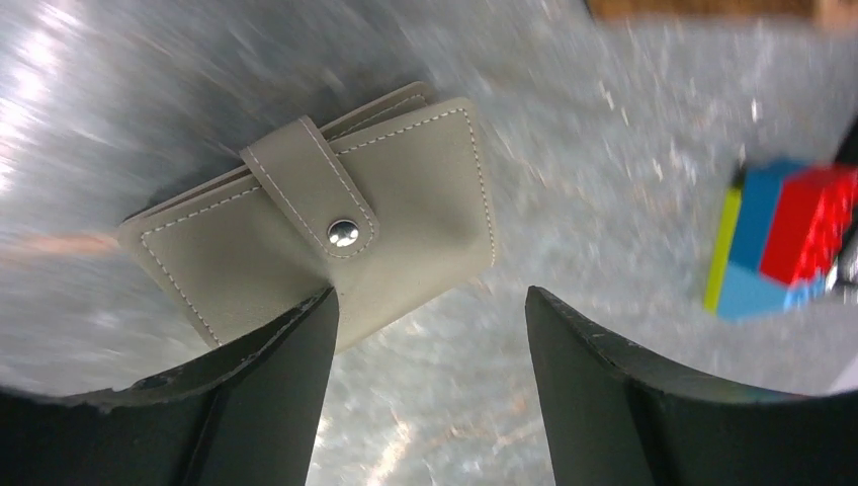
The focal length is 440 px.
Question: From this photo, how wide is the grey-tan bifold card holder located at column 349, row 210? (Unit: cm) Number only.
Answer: 10.3

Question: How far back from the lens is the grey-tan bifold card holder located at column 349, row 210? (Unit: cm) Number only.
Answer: 12.8

